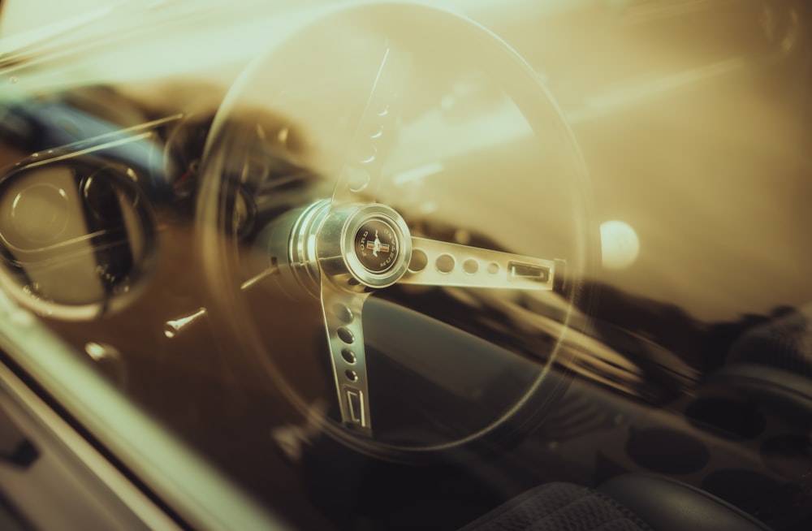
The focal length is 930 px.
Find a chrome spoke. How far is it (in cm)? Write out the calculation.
Position in the image: (479, 267)
Endpoints: (411, 261), (563, 275)
Apparent span = sqrt((563 - 411)**2 + (275 - 261)**2) = 153 px
Physical span ~ 15.2 cm
Depth = focal length * physical span / apparent span = 930 * 15.2 / 153 = 92.4 cm
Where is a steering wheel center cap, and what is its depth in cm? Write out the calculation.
Position in the image: (364, 246)
Endpoints: (316, 245), (411, 248)
Apparent span = sqrt((411 - 316)**2 + (248 - 245)**2) = 95 px
Physical span ~ 8.8 cm
Depth = focal length * physical span / apparent span = 930 * 8.8 / 95 = 86.1 cm
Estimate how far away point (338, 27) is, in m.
0.847
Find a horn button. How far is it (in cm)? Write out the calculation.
Position in the image: (377, 245)
Endpoints: (374, 218), (379, 273)
Apparent span = sqrt((379 - 374)**2 + (273 - 218)**2) = 55 px
Physical span ~ 5.2 cm
Depth = focal length * physical span / apparent span = 930 * 5.2 / 55 = 87.9 cm
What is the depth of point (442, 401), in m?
1.196
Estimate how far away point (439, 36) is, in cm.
88.2
